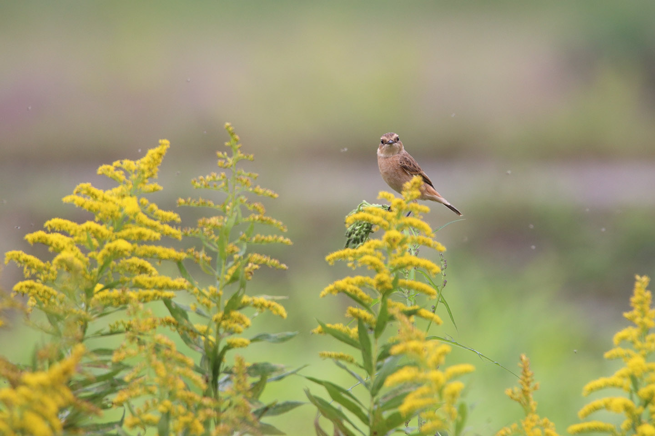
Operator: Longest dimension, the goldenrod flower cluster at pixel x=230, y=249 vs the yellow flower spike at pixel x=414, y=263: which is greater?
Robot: The goldenrod flower cluster
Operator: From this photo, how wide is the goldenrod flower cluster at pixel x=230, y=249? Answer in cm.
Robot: 12.5 centimeters
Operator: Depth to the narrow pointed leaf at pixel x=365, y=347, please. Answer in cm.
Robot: 118.0 centimeters
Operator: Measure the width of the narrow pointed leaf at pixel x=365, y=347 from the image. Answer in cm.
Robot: 1.3 centimeters
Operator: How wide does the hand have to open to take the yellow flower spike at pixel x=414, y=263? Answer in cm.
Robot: 1.4 centimeters
